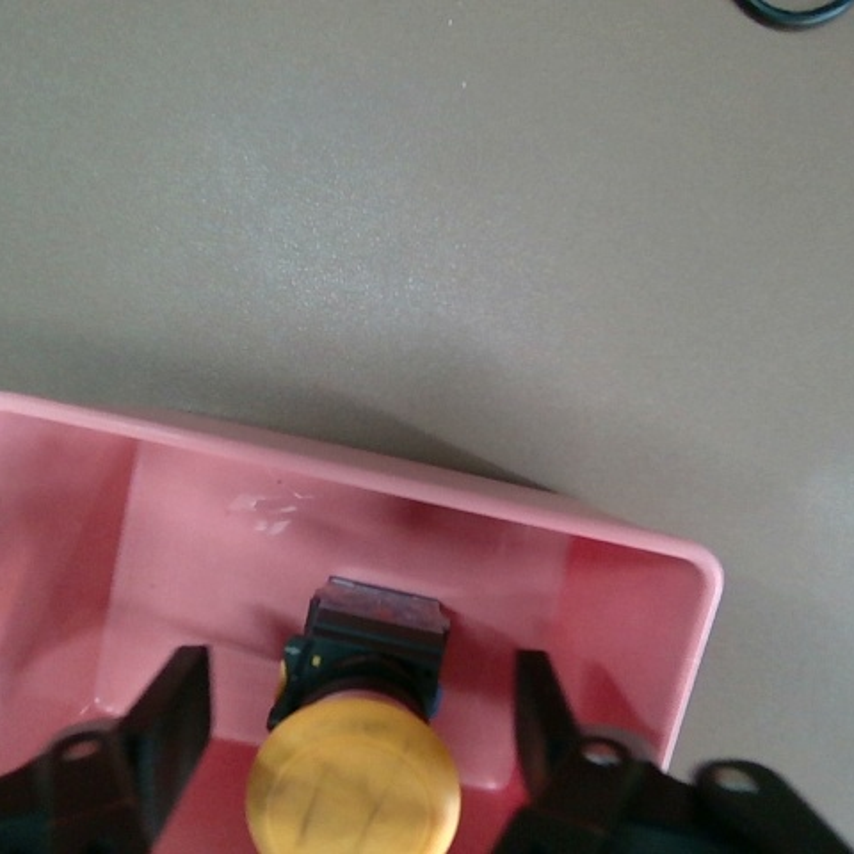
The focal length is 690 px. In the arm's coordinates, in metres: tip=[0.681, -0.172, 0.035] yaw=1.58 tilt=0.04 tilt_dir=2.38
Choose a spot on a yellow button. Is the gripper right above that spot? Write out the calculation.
Yellow button: pixel (353, 794)
Going straight down, the gripper lands at: (368, 680)
Offset right in the image ≈ -0.001 m
Offset up in the image ≈ 0.000 m
Image right, in the arm's axes = (cos(yaw), sin(yaw)) = (cos(1.58), sin(1.58)) = (-0.009, 1.000)
Image up, in the arm's axes = (-sin(yaw), cos(yaw)) = (-1.000, -0.009)
Move = offset right × image right + offset up × image up = -0.001 × (-0.009, 1.000) + 0.000 × (-1.000, -0.009) = (0.000, -0.001) m
New position = tip + move = (0.681, -0.172) + (0.000, -0.001) = (0.681, -0.173) m
Length of the move = √(0.000² + (-0.001)²) = 0.001 m
Lined up (within 0.02 m)? 0.001 < 0.02, so yes
